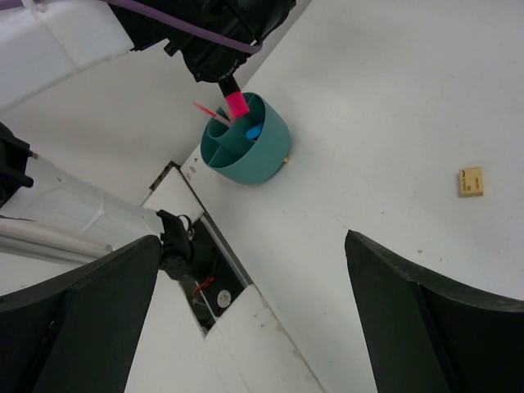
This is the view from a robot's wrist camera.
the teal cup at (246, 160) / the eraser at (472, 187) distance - 30.6 centimetres
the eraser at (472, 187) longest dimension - 3.6 centimetres
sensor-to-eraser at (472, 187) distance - 37.4 centimetres
